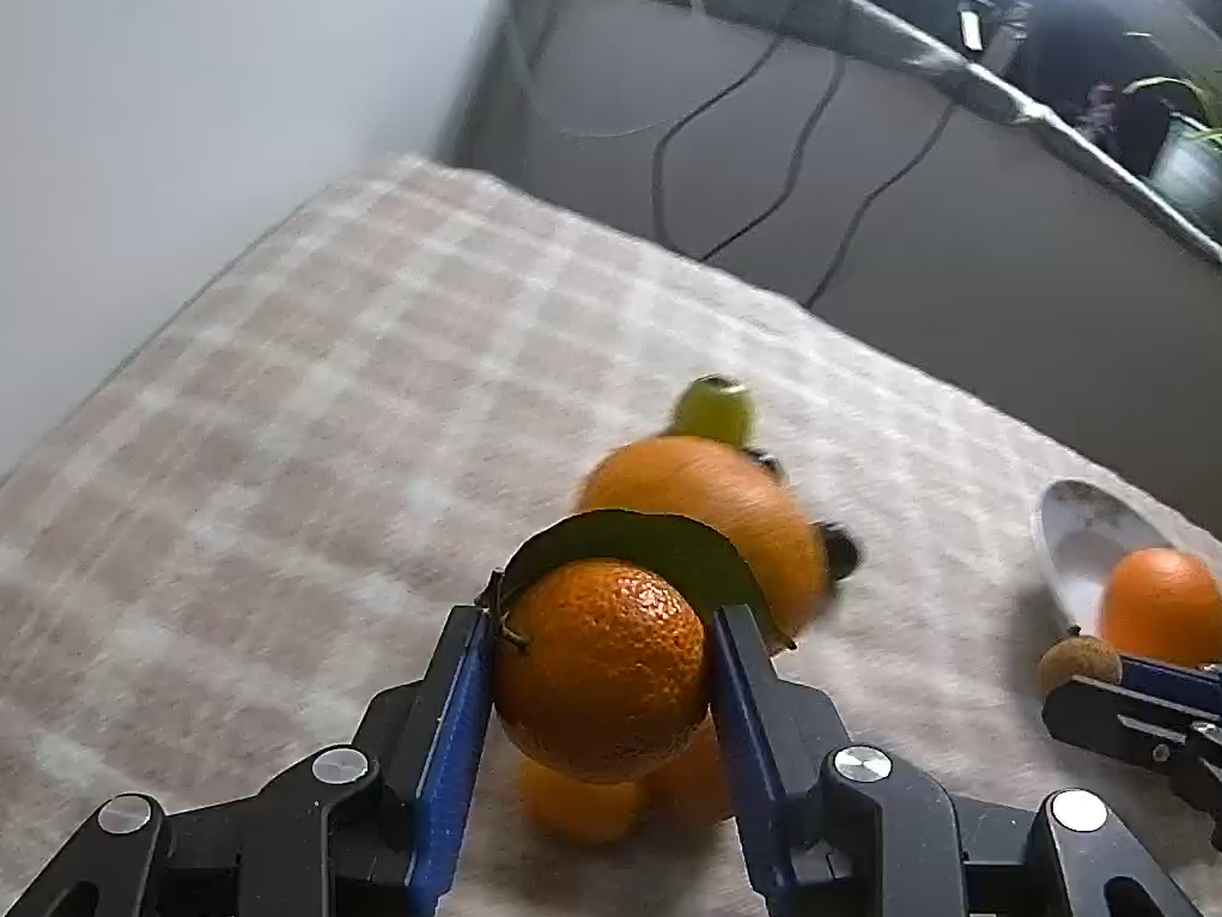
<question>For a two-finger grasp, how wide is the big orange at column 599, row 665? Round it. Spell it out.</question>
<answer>Three centimetres.</answer>
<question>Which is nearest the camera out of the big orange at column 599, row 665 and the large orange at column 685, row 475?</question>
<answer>The big orange.</answer>
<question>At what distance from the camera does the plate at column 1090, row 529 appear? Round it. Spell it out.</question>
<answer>Thirty-three centimetres.</answer>
